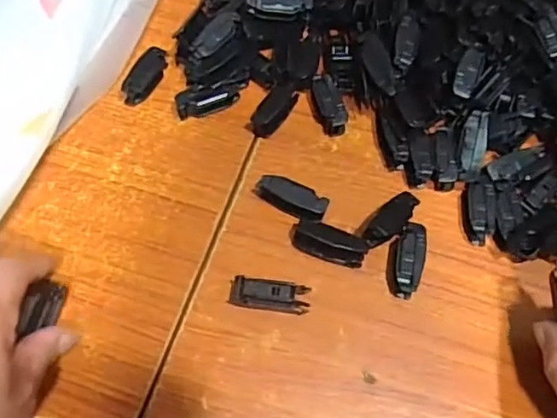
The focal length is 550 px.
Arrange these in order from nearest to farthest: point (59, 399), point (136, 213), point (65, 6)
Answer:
point (59, 399), point (136, 213), point (65, 6)

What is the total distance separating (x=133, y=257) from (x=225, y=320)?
0.250ft

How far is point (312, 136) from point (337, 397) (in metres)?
0.19

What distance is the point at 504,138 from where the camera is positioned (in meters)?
0.40

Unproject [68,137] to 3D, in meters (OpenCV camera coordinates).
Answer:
(-0.154, -0.052, 0.404)

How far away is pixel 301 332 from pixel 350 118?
0.562ft

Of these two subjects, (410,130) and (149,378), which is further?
(410,130)

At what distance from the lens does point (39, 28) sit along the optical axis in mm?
431

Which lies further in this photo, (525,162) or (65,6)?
(65,6)

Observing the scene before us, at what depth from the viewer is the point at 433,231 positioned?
387 millimetres

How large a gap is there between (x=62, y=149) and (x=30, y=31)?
0.333 ft

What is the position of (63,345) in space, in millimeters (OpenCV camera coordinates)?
(-126, 80, 320)

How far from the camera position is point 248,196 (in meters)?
0.39

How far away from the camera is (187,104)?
407 mm

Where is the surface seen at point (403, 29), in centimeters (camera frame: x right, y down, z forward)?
(8.8, -12.6, 39.0)

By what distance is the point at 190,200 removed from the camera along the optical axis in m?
0.39

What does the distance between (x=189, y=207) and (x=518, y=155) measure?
0.24m

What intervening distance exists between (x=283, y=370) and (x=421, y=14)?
0.867 ft

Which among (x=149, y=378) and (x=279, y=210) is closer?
(x=149, y=378)

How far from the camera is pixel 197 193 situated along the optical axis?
1.279 feet

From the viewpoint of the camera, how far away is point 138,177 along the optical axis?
1.291 feet

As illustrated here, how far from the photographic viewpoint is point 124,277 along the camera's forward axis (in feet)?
1.18

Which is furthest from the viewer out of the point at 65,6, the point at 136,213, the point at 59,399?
the point at 65,6
